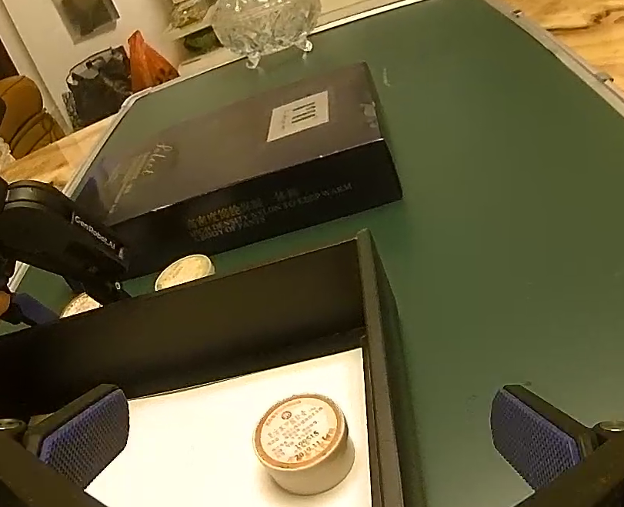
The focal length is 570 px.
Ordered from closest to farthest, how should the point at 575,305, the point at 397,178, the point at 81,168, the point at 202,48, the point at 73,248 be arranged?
the point at 575,305, the point at 73,248, the point at 397,178, the point at 81,168, the point at 202,48

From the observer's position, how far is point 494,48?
540mm

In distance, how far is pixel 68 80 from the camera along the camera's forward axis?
2.10m

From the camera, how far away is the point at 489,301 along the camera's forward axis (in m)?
0.28

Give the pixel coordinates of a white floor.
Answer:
(213, 452)

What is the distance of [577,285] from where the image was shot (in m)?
0.27

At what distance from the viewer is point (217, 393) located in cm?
29.6

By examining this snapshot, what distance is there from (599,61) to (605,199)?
24.4 centimetres

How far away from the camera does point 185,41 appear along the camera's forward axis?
2.04 meters

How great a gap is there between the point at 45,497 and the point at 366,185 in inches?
12.90

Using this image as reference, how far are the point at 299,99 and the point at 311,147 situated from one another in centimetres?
9.4

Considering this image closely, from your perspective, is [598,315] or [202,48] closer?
[598,315]

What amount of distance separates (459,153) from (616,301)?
0.18 metres

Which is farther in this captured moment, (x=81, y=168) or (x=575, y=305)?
(x=81, y=168)

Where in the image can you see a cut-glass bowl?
[268,13]

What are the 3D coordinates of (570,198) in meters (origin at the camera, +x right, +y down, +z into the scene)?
(0.156, -0.033, 0.322)

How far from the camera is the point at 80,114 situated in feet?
6.94

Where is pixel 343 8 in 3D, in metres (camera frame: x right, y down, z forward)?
(0.110, -0.856, 1.884)

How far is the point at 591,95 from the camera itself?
40.7cm
